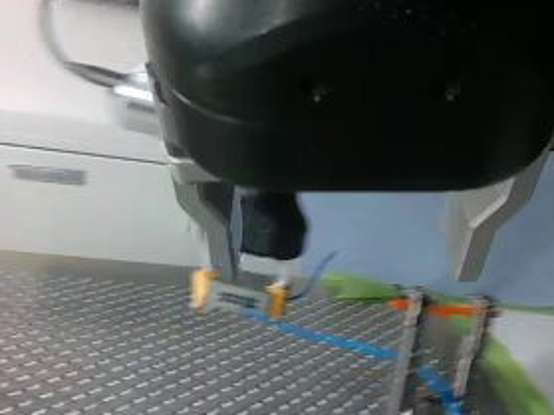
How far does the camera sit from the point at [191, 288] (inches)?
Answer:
24.3 in
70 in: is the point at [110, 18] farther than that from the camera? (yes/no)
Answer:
no
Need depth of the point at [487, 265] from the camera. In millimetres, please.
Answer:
810 mm
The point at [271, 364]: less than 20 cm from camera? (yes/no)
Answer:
no
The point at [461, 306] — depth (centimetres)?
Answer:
68.6 cm
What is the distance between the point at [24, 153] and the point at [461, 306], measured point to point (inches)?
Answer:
30.8 in
